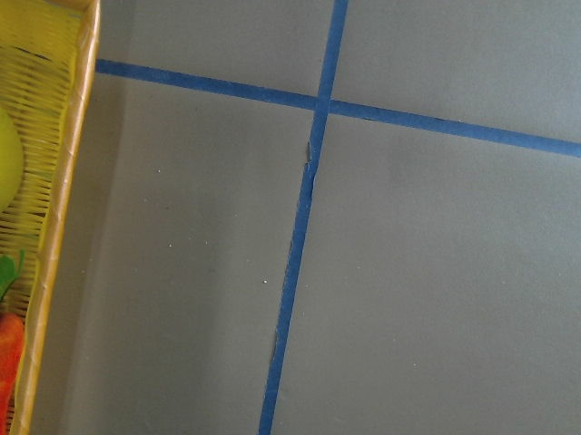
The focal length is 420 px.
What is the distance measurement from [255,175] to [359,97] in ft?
0.319

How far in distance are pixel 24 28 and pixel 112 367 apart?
248mm

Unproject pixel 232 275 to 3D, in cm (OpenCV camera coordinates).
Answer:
(-4.5, 4.6, 32.2)

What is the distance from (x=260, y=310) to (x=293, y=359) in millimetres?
47

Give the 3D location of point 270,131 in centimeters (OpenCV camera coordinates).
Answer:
(-1.6, -6.3, 31.3)

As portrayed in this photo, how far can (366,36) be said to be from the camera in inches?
12.16

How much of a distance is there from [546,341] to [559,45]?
0.228 metres

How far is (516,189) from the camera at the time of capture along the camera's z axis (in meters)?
0.321

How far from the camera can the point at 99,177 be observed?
310 mm

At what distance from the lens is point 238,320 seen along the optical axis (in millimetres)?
325

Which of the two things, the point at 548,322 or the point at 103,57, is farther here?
the point at 548,322

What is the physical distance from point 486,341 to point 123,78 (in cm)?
34.0

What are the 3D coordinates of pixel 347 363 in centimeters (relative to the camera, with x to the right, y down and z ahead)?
(4.4, 11.7, 33.1)

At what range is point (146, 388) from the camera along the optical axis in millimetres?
328

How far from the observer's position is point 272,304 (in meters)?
0.325

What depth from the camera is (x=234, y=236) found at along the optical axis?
31.9 centimetres

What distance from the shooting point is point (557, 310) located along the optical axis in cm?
33.0

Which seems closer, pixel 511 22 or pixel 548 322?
pixel 511 22

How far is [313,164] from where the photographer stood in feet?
1.037

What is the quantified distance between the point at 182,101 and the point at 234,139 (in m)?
0.046
